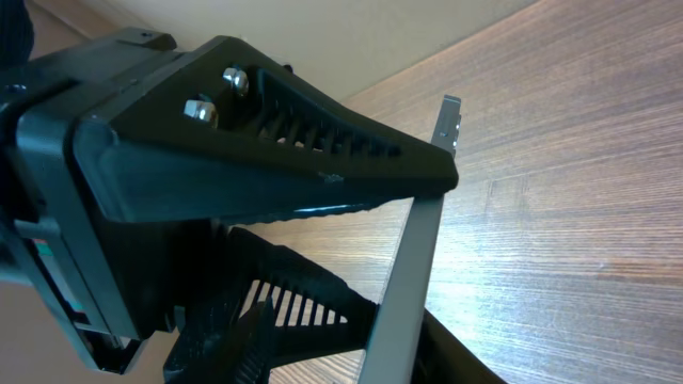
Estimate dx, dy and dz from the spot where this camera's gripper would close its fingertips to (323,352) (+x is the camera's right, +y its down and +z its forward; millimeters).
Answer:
(-5, 24, 31)

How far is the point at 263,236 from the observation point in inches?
30.11

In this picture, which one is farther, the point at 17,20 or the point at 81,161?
the point at 17,20

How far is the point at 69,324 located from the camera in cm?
10.3

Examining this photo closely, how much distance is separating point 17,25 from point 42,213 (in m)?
0.099

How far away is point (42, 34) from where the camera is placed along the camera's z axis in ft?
2.263

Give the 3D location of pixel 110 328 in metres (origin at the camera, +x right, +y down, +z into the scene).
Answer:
(-0.069, 0.041, 0.103)

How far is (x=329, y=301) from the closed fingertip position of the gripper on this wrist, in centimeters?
4.6

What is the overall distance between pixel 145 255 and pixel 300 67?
0.696 metres

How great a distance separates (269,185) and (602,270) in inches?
11.69

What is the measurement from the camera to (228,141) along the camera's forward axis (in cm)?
7.1

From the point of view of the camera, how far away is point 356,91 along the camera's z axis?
745 millimetres

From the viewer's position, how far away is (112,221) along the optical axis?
0.080 m

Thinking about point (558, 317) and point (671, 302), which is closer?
point (671, 302)

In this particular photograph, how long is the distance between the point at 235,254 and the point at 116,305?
0.059 meters

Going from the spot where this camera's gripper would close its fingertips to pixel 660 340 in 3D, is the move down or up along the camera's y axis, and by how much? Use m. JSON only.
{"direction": "down", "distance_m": 0.062}

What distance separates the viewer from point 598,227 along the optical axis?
28.2 cm

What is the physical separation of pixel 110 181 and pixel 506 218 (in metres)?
0.355

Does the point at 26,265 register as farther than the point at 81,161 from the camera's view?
Yes

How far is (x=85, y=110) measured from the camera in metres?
0.065

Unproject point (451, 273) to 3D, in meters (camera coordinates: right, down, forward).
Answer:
(0.119, 0.087, 0.362)

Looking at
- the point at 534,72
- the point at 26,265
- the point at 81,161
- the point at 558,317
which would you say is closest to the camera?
the point at 81,161

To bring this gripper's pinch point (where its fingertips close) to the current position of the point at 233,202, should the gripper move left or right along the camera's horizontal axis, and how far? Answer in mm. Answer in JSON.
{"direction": "left", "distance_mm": 23}

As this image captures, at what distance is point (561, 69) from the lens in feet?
1.275

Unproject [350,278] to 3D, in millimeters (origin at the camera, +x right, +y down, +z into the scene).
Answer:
(17, 122, 479)

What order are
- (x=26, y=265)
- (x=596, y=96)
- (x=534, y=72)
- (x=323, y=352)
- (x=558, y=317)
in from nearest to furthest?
(x=26, y=265), (x=323, y=352), (x=558, y=317), (x=596, y=96), (x=534, y=72)
